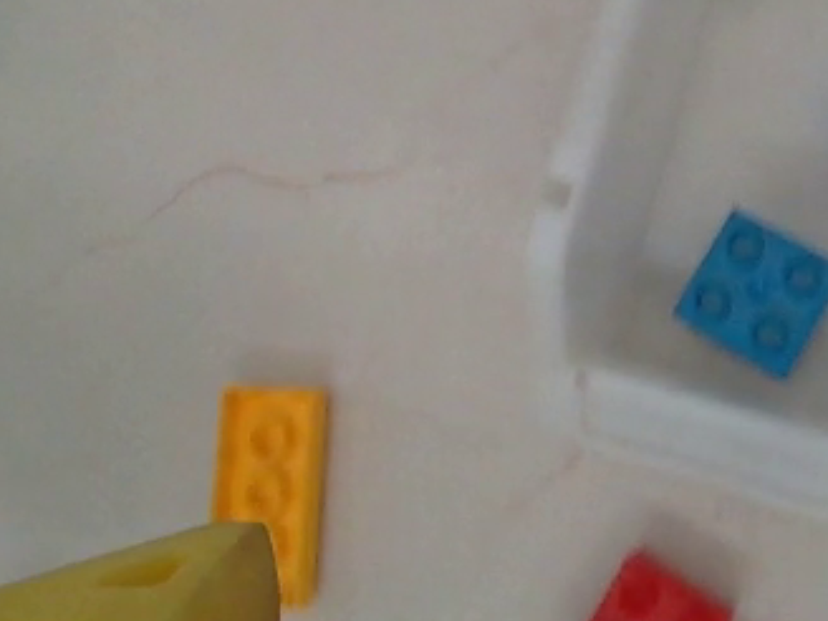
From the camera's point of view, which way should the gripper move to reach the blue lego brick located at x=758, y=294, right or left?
right
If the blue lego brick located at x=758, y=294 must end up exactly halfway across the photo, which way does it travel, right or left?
left
